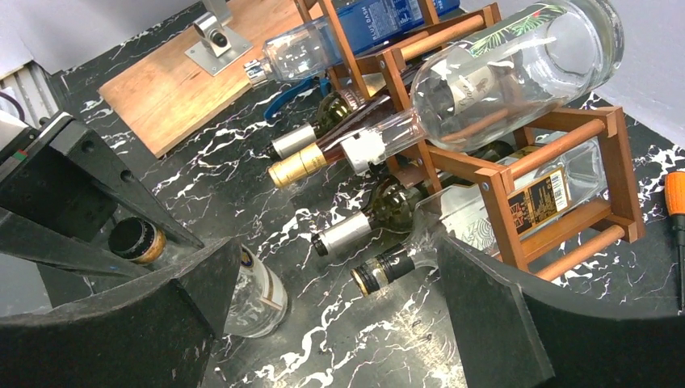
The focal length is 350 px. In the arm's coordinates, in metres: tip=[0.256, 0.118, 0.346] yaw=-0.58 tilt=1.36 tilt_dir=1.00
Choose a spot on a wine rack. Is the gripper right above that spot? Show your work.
Wine rack: pixel (612, 216)
Where the gripper would land: (359, 333)
Error right in the picture: about 0.243 m
Error up in the picture: about 0.078 m
Picture right, in the arm's axes = (cos(yaw), sin(yaw)) = (cos(-0.58), sin(-0.58)) = (0.836, -0.548)
Picture up, in the arm's axes = (-sin(yaw), cos(yaw)) = (0.548, 0.836)
Move = error right * picture right + error up * picture up = 0.243 * (0.836, -0.548) + 0.078 * (0.548, 0.836) = (0.246, -0.068) m
Target = tip + move = (0.256, 0.118) + (0.246, -0.068) = (0.502, 0.050) m
Distance to move = sqrt(0.246^2 + (-0.068)^2) = 0.255 m
Lined up (within 0.02 m)? 0.255 >= 0.02, so no
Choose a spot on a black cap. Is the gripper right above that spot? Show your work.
Black cap: pixel (317, 242)
Where the gripper would land: (359, 333)
Error right in the picture: about -0.043 m
Error up in the picture: about 0.090 m
Picture right, in the arm's axes = (cos(yaw), sin(yaw)) = (cos(-0.58), sin(-0.58)) = (0.836, -0.548)
Picture up, in the arm's axes = (-sin(yaw), cos(yaw)) = (0.548, 0.836)
Move = error right * picture right + error up * picture up = -0.043 * (0.836, -0.548) + 0.090 * (0.548, 0.836) = (0.013, 0.099) m
Target = tip + move = (0.256, 0.118) + (0.013, 0.099) = (0.269, 0.217) m
Distance to move = sqrt(0.013^2 + 0.099^2) = 0.100 m
Lined up (within 0.02 m)? 0.100 >= 0.02, so no
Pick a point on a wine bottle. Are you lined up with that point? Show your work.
Wine bottle: pixel (386, 213)
Where the gripper would land: (359, 333)
Error right in the picture: about 0.039 m
Error up in the picture: about 0.121 m
Picture right, in the arm's axes = (cos(yaw), sin(yaw)) = (cos(-0.58), sin(-0.58)) = (0.836, -0.548)
Picture up, in the arm's axes = (-sin(yaw), cos(yaw)) = (0.548, 0.836)
Move = error right * picture right + error up * picture up = 0.039 * (0.836, -0.548) + 0.121 * (0.548, 0.836) = (0.099, 0.080) m
Target = tip + move = (0.256, 0.118) + (0.099, 0.080) = (0.355, 0.198) m
Distance to move = sqrt(0.099^2 + 0.080^2) = 0.127 m
Lined up (within 0.02 m)? 0.127 >= 0.02, so no
